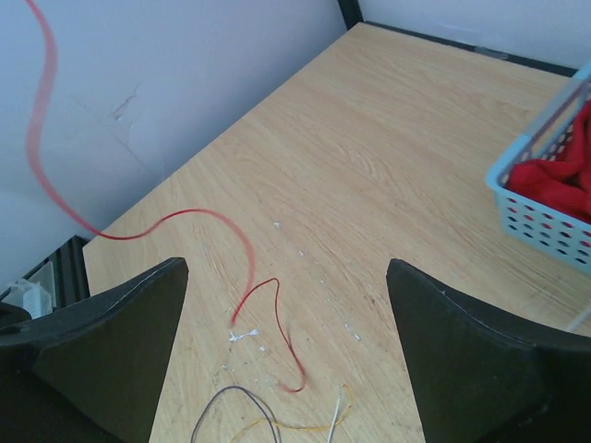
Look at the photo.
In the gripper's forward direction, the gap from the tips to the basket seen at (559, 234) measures 10cm.
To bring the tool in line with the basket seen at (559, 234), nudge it right.
